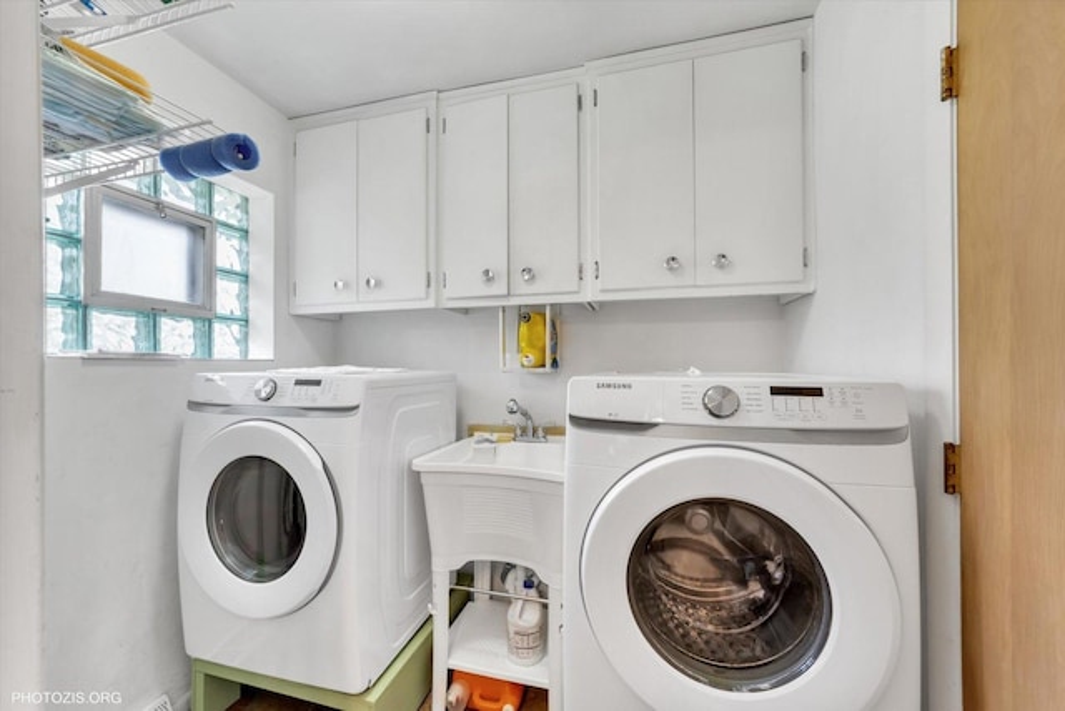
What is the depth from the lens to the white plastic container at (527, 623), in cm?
139.7
